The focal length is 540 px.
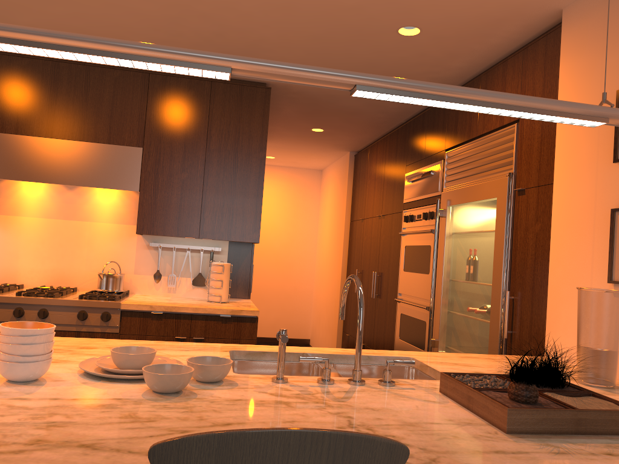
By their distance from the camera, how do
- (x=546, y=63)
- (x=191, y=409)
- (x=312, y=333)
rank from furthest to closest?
(x=312, y=333) → (x=546, y=63) → (x=191, y=409)

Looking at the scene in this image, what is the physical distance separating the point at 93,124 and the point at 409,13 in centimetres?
232

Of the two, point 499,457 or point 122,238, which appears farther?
point 122,238

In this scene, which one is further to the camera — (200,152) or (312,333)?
(312,333)

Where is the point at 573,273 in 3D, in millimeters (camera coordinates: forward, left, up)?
(2381, -1172, -187)

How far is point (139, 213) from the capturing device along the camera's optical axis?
3836mm

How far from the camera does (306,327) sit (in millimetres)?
7913

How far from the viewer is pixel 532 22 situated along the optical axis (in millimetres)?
2763

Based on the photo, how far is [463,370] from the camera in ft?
6.73

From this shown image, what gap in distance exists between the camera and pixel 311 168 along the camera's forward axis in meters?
7.94

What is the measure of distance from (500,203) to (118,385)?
2.33m

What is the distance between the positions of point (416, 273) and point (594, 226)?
6.65 ft

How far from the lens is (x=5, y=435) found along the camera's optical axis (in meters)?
1.05

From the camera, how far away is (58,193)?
403 centimetres

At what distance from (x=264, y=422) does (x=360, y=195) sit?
4.93 m

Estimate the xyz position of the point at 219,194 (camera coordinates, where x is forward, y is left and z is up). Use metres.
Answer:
(3.95, 0.67, 0.27)

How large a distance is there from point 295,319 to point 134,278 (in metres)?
4.06

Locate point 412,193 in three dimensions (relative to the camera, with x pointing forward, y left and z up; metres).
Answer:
(4.44, -0.85, 0.32)

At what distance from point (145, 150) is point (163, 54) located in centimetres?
246

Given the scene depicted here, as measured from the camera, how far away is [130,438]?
42.5 inches

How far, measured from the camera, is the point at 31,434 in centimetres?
107

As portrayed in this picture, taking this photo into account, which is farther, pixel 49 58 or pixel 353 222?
pixel 353 222

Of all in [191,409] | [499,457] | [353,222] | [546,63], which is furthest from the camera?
[353,222]
